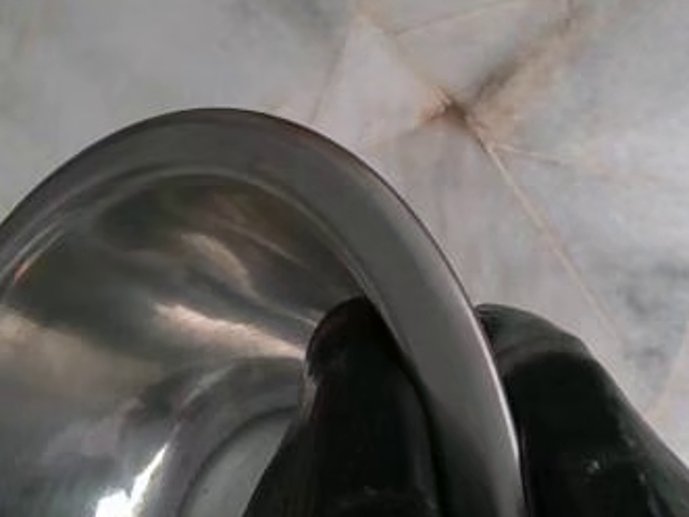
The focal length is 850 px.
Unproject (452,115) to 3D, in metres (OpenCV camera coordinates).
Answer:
(0.101, -0.133, 0.789)

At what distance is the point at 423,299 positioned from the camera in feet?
0.244

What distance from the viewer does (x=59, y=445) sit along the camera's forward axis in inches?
5.82

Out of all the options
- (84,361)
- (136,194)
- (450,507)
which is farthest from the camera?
(84,361)

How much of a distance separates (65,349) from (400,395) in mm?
92

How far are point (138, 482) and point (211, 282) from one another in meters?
0.044

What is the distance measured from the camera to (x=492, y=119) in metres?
0.784

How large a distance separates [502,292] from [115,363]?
607 mm

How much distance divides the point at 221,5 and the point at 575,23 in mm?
350

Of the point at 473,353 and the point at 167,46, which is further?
the point at 167,46

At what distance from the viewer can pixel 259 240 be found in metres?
0.121

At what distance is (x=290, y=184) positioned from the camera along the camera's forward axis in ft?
0.302

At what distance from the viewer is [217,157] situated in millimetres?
103

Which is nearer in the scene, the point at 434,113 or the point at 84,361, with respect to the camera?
the point at 84,361

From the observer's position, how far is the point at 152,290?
0.456ft

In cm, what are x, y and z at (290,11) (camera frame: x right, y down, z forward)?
(-5.4, -24.6, 84.2)

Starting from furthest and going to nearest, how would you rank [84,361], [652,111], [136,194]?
[652,111] > [84,361] > [136,194]

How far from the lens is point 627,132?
0.766m

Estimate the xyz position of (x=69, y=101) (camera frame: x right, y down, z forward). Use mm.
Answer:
(-273, -155, 833)

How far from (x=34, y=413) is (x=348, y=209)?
8.9cm

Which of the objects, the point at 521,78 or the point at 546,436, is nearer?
the point at 546,436

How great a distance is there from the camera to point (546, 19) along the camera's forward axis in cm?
81.5
